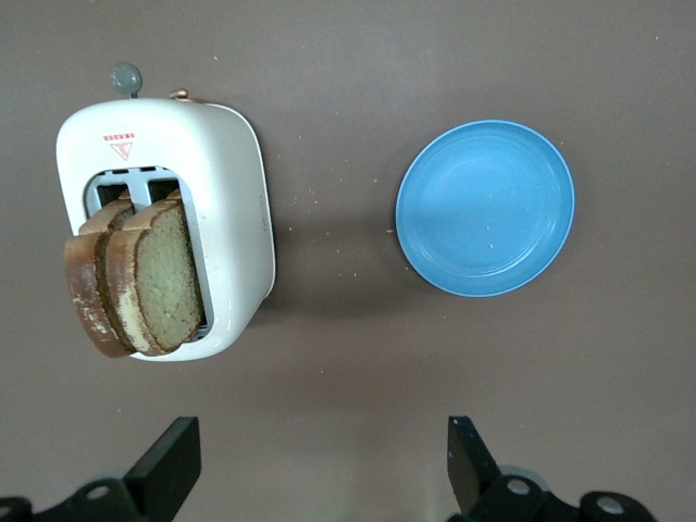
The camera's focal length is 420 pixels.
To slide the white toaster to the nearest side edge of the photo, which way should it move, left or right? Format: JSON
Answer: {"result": "left"}
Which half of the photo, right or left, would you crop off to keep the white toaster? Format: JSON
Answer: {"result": "right"}
